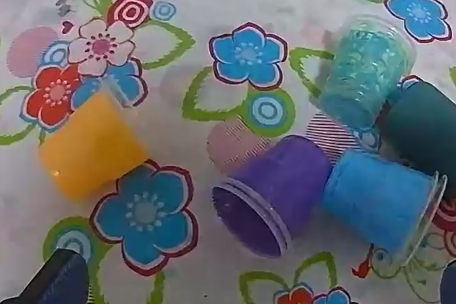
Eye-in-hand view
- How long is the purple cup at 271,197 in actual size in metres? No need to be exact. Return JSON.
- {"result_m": 0.09}
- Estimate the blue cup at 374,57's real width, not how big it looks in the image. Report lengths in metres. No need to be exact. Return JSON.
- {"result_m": 0.06}
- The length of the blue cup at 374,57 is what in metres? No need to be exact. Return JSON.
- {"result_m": 0.10}
